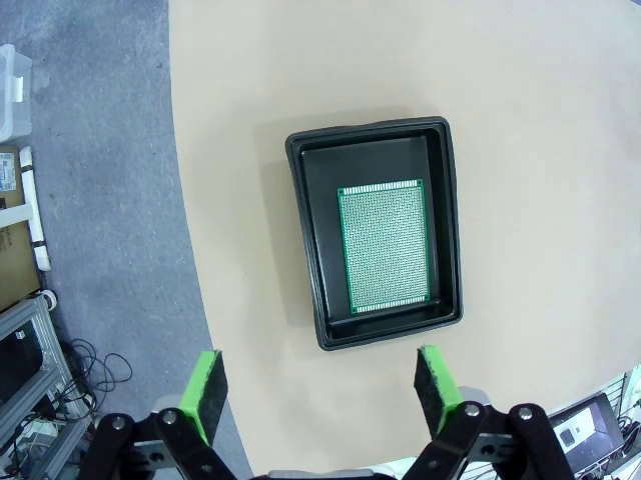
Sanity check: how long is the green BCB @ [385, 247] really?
11.7 centimeters
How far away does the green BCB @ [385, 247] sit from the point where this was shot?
32.7 centimeters
